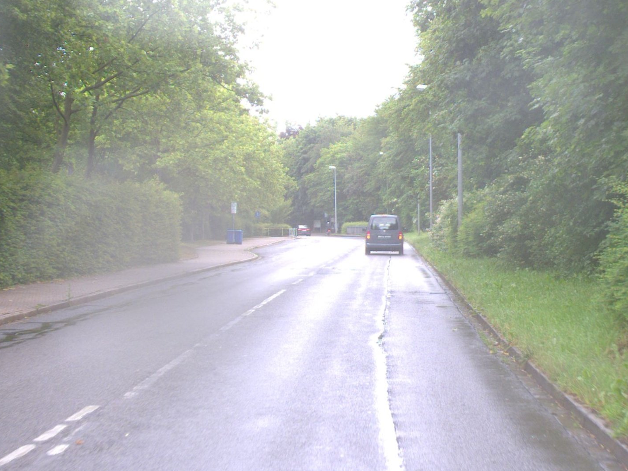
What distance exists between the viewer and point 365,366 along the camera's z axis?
15.1 metres

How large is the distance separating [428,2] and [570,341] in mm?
19458

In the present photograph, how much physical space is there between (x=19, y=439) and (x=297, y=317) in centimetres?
1237

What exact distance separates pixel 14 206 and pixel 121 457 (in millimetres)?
22052

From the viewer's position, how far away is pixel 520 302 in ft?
68.0

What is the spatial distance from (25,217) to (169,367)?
1706cm

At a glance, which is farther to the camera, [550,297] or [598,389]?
[550,297]

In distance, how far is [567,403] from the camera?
41.0 ft

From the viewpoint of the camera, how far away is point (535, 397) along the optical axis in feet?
42.5

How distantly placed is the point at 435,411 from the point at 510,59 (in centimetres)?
2121

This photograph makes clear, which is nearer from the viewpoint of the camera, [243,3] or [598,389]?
[598,389]

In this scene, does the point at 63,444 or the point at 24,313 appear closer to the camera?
the point at 63,444

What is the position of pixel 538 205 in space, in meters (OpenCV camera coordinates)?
(4.26, -0.56, 28.57)

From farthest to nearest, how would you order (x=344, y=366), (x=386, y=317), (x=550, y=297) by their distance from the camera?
(x=386, y=317)
(x=550, y=297)
(x=344, y=366)

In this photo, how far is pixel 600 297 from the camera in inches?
766

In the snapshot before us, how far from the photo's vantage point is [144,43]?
37.7 metres

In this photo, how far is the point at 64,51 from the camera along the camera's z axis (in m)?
28.2

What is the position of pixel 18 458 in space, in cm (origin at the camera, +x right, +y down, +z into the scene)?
(-178, 134, 918)

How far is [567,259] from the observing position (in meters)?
27.8

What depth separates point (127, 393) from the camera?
12.8 m

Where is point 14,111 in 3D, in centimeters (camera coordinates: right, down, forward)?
(-628, -258, 3191)

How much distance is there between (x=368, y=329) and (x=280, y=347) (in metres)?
3.17

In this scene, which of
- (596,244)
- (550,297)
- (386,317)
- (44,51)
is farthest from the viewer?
(44,51)
